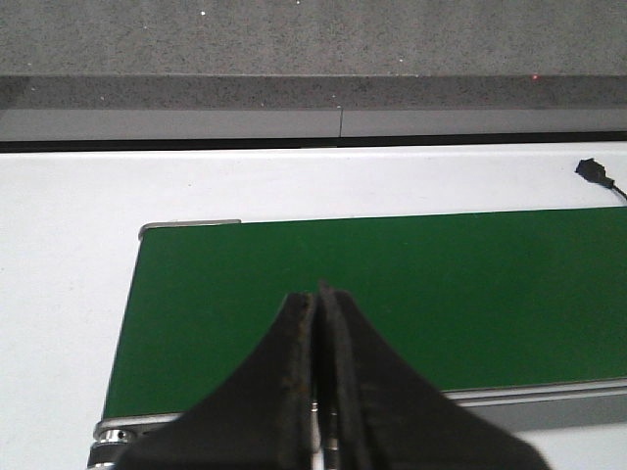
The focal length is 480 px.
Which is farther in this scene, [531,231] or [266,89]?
[266,89]

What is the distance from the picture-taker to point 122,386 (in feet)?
0.94

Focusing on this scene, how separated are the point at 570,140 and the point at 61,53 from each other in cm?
59.8

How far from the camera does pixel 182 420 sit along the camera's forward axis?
63 mm

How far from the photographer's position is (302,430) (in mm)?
66

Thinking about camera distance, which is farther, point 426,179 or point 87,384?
point 426,179

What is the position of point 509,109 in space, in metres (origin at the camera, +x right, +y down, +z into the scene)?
(0.225, -0.120, 0.556)

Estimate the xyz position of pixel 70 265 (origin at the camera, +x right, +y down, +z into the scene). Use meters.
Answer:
(-0.219, 0.047, 0.434)

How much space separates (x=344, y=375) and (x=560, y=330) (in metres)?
0.30

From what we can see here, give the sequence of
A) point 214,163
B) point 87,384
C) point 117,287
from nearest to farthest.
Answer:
1. point 87,384
2. point 117,287
3. point 214,163

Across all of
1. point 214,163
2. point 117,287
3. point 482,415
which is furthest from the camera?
point 214,163

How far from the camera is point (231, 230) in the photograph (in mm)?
380

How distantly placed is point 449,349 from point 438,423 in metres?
0.27

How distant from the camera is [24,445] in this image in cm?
32.4

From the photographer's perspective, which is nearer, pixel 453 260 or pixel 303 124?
pixel 453 260

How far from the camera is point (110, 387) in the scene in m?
0.29

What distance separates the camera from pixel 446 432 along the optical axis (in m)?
0.06

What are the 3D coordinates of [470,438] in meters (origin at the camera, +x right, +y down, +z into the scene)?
(0.019, 0.027, 0.059)

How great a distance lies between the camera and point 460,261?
1.201 ft

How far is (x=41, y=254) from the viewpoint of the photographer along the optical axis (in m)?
0.44

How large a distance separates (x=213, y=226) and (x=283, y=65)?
0.728 ft

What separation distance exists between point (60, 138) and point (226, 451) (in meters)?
0.58

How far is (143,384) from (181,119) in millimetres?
328
